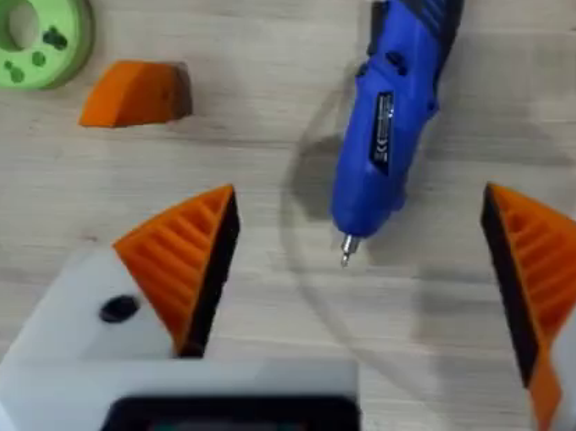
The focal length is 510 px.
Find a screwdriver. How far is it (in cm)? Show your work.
Location: (393, 98)
Edges: (354, 85), (437, 105)
Size in pixels = √((437 - 354)² + (105 - 85)²) = 85 px
Real size ≈ 5.3 cm
Depth = focal length · real size / size in pixels = 510 · 5.3 / 85 = 31.8 cm
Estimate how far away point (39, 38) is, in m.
0.34
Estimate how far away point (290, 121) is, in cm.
35.8
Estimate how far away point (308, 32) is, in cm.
34.8
